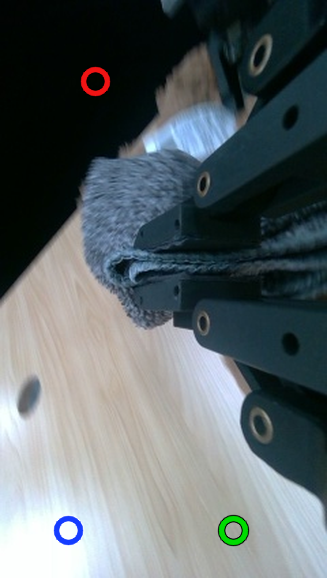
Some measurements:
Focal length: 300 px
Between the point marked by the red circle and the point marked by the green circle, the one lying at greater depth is the point marked by the red circle.
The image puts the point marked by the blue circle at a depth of 26 centimetres.
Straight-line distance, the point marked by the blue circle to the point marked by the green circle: 16 centimetres.
